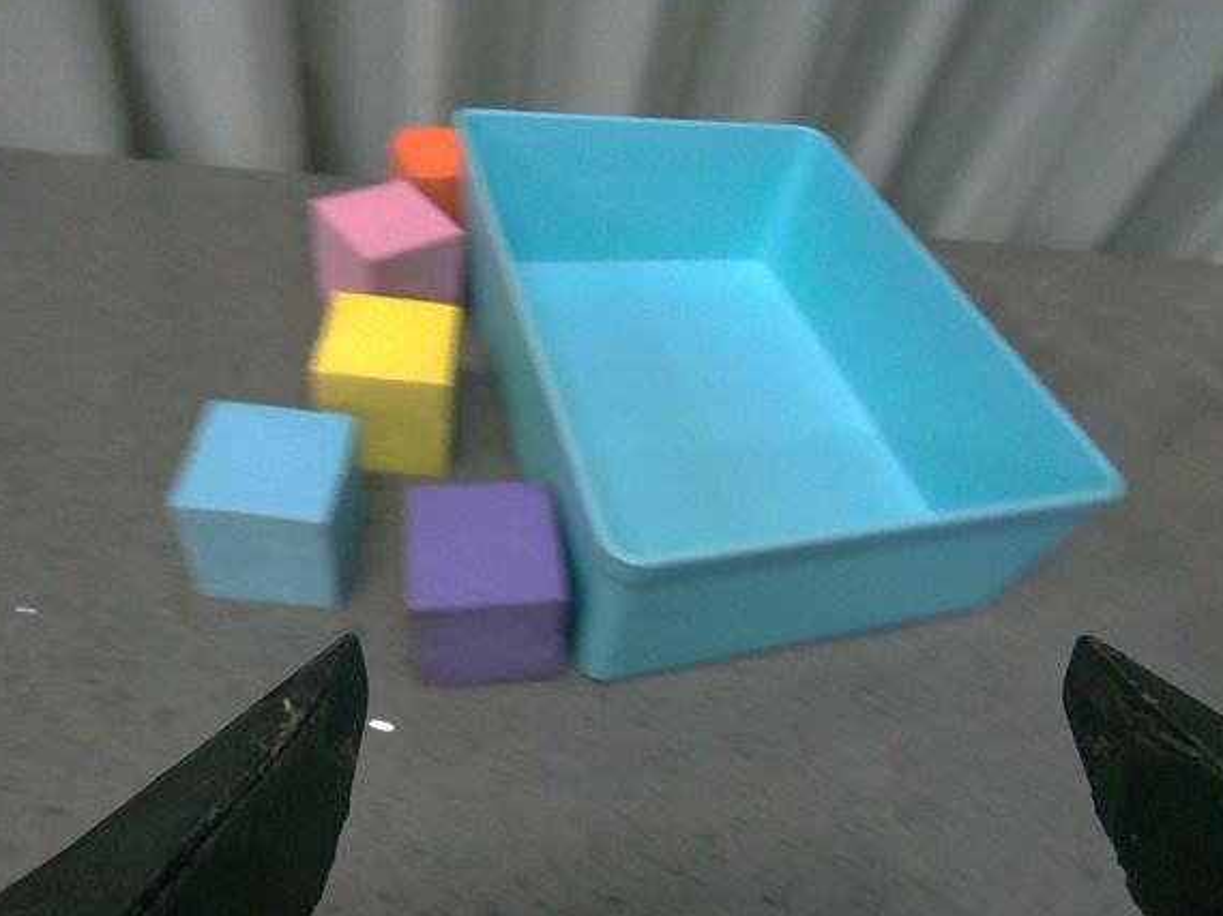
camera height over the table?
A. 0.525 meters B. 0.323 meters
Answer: B.
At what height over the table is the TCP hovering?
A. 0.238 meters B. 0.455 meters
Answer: A.
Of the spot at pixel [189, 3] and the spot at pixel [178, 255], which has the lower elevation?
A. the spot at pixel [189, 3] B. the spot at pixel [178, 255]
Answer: B.
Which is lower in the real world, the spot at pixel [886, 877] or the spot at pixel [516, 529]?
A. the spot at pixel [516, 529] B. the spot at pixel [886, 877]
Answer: B.
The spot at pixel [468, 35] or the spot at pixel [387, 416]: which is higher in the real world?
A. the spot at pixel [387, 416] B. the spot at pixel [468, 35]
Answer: B.
